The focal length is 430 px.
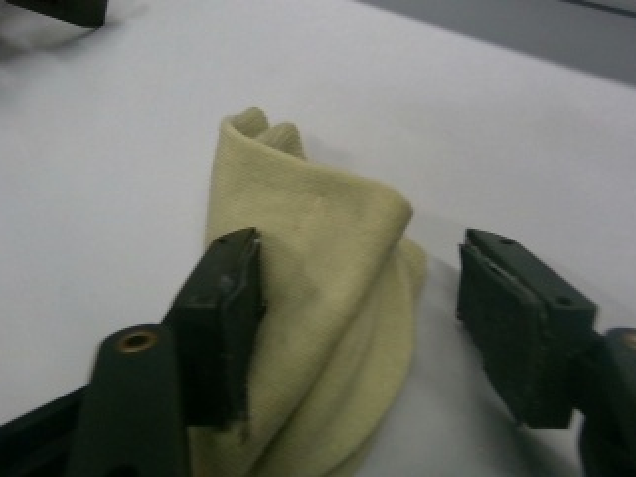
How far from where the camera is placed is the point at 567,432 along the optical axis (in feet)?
0.297

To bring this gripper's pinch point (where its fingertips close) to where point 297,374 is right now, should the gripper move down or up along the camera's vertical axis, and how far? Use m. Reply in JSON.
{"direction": "down", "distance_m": 0.018}

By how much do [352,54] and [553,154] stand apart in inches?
3.22

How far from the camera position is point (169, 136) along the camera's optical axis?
16.5 centimetres

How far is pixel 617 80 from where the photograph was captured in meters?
0.129

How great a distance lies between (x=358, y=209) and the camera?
0.097m

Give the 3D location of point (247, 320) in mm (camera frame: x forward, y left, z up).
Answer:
(83, 13, -16)

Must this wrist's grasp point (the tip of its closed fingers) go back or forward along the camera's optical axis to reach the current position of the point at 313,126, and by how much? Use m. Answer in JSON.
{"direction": "forward", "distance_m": 0.038}

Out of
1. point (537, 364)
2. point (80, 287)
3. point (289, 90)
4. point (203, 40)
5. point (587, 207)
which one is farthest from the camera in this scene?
point (203, 40)

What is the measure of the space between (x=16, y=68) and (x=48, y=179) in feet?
0.280

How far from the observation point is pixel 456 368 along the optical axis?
0.101 meters

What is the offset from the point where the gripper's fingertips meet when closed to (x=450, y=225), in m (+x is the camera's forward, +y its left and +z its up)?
(0.007, -0.027, 0.012)

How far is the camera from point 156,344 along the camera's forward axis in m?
0.066

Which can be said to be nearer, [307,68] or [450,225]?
[450,225]

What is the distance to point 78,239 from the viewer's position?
0.494ft

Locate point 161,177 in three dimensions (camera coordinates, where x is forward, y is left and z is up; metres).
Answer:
(0.155, 0.056, 0.022)

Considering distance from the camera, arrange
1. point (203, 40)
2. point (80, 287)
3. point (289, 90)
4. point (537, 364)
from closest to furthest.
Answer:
point (537, 364)
point (80, 287)
point (289, 90)
point (203, 40)

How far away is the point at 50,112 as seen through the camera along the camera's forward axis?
0.189 m

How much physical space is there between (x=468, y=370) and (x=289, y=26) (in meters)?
0.152

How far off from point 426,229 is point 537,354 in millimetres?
58

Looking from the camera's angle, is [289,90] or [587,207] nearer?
[587,207]

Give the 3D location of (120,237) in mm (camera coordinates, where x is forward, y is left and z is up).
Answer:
(147, 67, 0)

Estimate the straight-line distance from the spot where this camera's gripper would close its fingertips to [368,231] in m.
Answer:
0.020

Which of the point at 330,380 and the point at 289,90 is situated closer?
the point at 330,380

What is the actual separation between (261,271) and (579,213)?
0.275 ft

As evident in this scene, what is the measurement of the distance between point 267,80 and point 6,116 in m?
0.124

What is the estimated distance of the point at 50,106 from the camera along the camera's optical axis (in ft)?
0.628
